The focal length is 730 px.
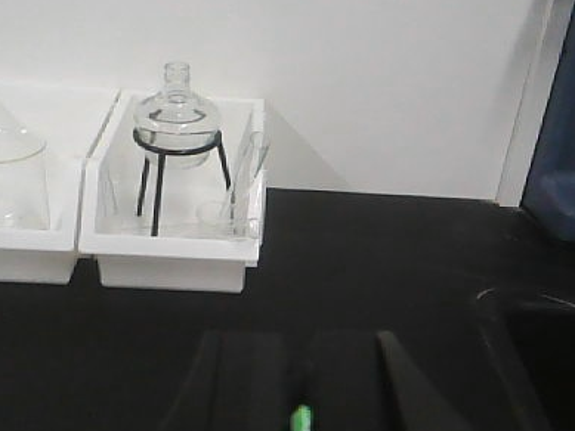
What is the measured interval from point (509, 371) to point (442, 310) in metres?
0.088

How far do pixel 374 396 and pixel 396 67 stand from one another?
2.375 ft

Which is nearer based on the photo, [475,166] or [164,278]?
[164,278]

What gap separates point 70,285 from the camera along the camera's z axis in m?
0.666

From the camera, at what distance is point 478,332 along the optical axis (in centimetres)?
65.8

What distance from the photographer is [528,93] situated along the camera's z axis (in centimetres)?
80.0

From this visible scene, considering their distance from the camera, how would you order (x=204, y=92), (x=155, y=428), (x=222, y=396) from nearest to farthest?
(x=222, y=396) < (x=155, y=428) < (x=204, y=92)

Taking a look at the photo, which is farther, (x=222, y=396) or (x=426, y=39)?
(x=426, y=39)

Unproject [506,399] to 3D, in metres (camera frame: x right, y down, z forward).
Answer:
(0.174, 0.147, 0.587)

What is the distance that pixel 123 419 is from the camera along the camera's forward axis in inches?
21.26

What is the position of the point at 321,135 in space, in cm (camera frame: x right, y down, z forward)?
(3.8, -9.2, 82.8)

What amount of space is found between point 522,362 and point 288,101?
367mm

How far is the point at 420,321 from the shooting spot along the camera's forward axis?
666 mm

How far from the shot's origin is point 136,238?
2.047 feet

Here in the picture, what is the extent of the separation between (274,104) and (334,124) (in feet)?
0.239

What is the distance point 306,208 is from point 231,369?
2.356 ft

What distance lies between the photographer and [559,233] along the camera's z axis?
77.7cm

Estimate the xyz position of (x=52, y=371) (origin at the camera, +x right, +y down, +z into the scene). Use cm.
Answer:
(-18.2, 12.1, 57.6)

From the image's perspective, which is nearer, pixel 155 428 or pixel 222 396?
pixel 222 396

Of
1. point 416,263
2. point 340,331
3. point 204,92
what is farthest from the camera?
point 204,92

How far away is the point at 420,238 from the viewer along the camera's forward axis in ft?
2.580

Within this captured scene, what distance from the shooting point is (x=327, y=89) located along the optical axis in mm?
798

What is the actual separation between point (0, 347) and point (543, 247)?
0.546 metres
